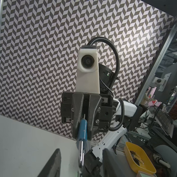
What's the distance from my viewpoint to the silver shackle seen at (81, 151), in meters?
~0.098 m
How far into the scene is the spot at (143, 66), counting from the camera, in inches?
~27.5 in
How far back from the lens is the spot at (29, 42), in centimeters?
~62.4 cm
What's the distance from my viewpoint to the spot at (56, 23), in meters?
~0.617 m
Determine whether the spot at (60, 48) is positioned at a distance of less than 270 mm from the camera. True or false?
False
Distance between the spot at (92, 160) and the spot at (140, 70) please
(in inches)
~23.4 in
